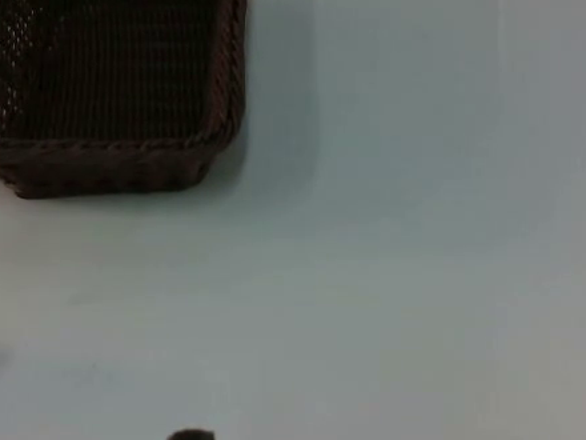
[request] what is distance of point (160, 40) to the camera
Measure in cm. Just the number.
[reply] 67.3
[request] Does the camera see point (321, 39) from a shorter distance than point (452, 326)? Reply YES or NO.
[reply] NO.
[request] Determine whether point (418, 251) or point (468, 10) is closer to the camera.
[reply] point (418, 251)
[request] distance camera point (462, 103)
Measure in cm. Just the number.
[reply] 61.6
